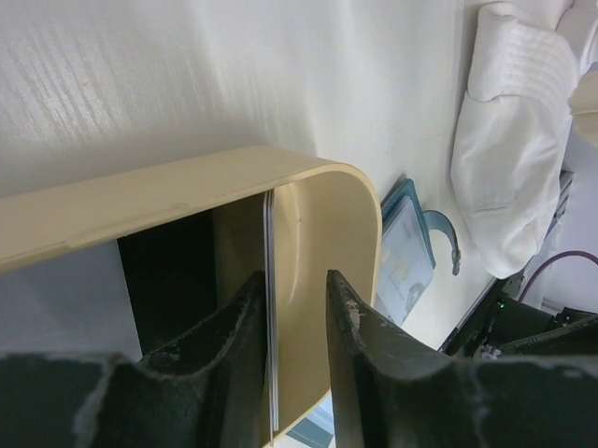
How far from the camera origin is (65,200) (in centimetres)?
9.7

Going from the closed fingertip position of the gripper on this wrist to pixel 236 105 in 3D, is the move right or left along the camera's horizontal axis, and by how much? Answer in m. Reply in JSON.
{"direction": "left", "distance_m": 0.021}

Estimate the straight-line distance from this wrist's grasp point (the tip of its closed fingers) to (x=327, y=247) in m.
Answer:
0.03

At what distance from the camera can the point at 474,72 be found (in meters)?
0.25

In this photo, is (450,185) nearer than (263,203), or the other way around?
(263,203)

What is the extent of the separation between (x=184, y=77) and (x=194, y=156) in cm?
2.5

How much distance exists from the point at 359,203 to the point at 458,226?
0.21 m

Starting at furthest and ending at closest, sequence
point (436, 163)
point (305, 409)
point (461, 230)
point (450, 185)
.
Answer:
point (461, 230) → point (450, 185) → point (436, 163) → point (305, 409)

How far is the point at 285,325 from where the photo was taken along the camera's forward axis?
18.3 centimetres

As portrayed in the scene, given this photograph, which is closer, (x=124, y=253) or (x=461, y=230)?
(x=124, y=253)

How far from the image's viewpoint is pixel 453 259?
0.35 m

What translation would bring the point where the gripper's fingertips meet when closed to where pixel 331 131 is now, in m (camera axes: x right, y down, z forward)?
(0.016, -0.061, 0.034)

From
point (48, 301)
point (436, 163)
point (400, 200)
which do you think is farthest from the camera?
point (436, 163)

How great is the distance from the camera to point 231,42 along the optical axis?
0.438ft

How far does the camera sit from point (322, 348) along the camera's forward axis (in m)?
0.17

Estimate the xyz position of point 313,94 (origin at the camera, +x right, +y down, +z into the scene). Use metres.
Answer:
(0.006, -0.054, 0.168)

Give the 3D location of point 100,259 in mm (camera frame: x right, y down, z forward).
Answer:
(-55, 10, 112)

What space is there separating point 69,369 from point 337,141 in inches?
6.60

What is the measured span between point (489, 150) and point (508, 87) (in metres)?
0.04

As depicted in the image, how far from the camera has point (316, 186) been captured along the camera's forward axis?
16.2cm

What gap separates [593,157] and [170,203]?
0.69 meters

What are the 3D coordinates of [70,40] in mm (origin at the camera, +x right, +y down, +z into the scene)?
(-57, -46, 101)

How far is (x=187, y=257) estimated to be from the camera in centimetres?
13.4

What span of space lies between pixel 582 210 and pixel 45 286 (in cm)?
75.5

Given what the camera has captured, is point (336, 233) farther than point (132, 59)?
Yes

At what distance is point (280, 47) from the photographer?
148 millimetres

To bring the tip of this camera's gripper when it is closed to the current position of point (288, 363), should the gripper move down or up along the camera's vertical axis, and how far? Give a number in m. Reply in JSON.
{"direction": "down", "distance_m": 0.042}
